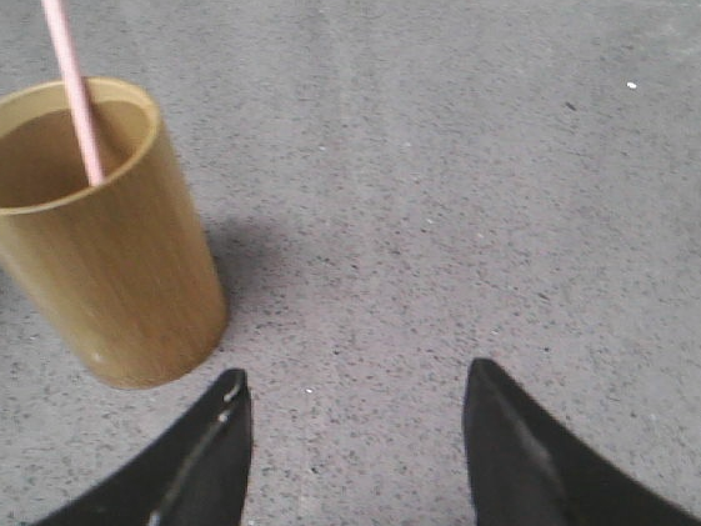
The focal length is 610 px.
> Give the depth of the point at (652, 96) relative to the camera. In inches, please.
In camera coordinates, the point at (652, 96) has a depth of 17.3 inches.
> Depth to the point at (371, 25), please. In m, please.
The estimated depth of the point at (371, 25) from the camera is 0.519 meters.
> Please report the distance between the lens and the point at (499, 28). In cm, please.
The distance from the camera to the point at (499, 28) is 50.7 centimeters.
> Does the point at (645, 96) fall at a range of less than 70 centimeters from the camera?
yes
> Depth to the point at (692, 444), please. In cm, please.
From where the picture was taken, the point at (692, 444) is about 28.0 centimeters away.
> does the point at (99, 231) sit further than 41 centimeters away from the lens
no
